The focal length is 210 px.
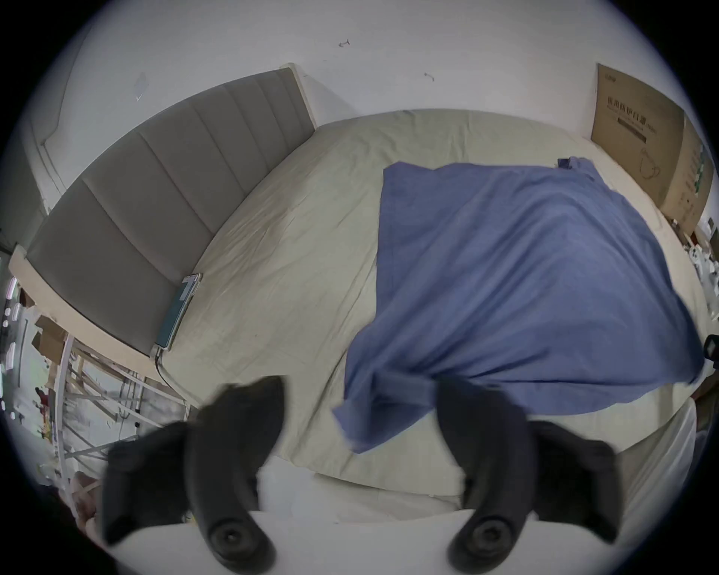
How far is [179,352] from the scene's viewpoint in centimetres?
25.7

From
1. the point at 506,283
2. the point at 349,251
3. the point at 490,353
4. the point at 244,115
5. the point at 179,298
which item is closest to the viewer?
the point at 490,353

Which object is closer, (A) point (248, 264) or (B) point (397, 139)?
(A) point (248, 264)

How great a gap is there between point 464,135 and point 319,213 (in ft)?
1.612

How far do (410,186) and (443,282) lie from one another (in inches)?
8.21

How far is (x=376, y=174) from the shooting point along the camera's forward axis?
1.291ft

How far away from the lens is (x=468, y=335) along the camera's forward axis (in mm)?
183

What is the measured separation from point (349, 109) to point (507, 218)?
96.7 cm

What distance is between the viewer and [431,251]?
24.7 cm

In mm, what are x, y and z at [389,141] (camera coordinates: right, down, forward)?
(83, -406, 495)

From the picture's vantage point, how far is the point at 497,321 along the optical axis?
0.183 m

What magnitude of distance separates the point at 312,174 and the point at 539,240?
1.605 feet

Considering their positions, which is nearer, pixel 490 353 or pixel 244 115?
pixel 490 353

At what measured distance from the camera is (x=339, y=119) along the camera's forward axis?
835mm

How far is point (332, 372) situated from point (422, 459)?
118mm

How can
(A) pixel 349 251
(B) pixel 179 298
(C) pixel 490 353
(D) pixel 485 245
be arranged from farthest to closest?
(B) pixel 179 298 > (A) pixel 349 251 > (D) pixel 485 245 > (C) pixel 490 353

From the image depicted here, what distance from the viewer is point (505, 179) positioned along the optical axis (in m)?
0.290

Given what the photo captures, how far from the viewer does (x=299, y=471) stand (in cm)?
14.7

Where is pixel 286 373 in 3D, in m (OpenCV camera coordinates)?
(-0.078, 0.090, 0.208)

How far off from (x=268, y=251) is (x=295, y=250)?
0.057 meters

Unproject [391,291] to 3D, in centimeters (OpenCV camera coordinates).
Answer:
(3.6, 0.3, 23.6)

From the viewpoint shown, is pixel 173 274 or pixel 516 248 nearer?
pixel 516 248

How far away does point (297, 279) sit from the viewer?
281 mm
